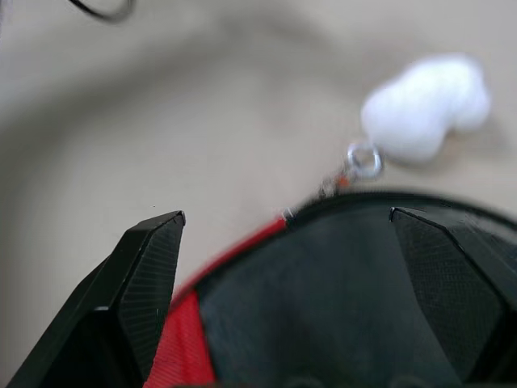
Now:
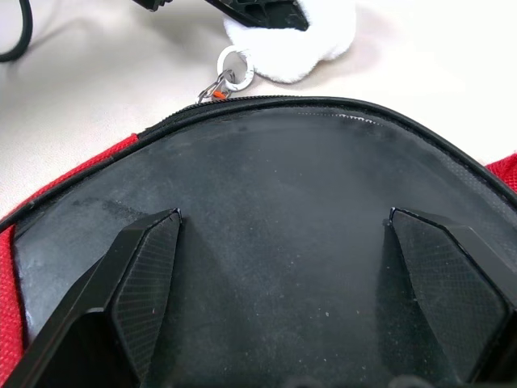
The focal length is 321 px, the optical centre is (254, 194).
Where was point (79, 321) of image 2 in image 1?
on the gripper
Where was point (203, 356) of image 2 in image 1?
out of view
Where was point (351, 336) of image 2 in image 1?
out of view
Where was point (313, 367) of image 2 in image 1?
out of view
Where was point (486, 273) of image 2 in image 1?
on the gripper
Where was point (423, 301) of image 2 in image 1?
on the gripper
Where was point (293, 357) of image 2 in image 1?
out of view
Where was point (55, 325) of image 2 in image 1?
on the gripper
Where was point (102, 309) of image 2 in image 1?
on the gripper
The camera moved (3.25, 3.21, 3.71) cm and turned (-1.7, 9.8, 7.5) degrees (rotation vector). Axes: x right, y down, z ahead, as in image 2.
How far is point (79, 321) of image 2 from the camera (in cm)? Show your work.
Same point in image 1: it moves with the camera, so can't triangulate
Estimated depth: about 5.6 cm
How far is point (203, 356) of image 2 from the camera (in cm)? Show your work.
Same point in image 1: out of view, so can't triangulate
Estimated depth: about 8.4 cm
